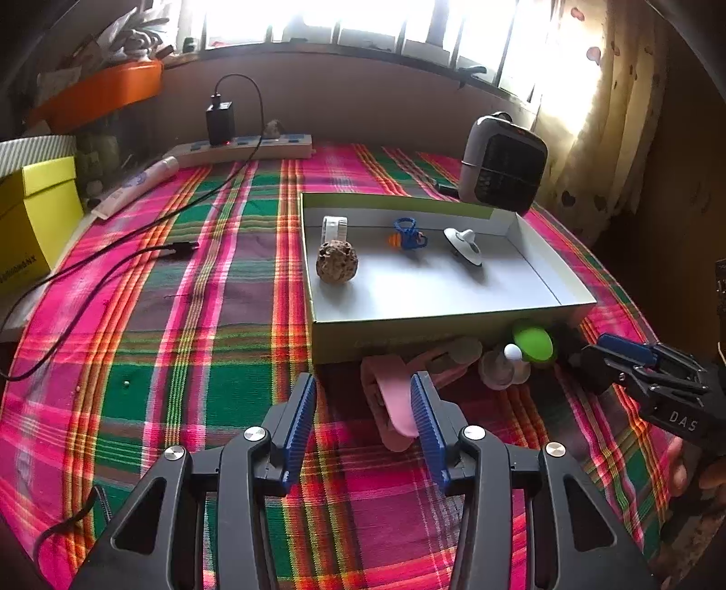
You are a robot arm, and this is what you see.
The horizontal direction the woven plaid cloth at x=182, y=351 must move in the image to reach the walnut is right.
Pushing the round green lid to the white round gadget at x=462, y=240 moves it, in depth from the camera, farther
If the robot picked up the white round gadget, it would carry it to the woven plaid cloth at x=182, y=351 by moving it to the left in the frame.
Moving the walnut over to the round green lid requires a horizontal shift in the frame to the right.
The side of the image the woven plaid cloth at x=182, y=351 must move toward to reach the shallow white box at x=404, y=300 is the right.
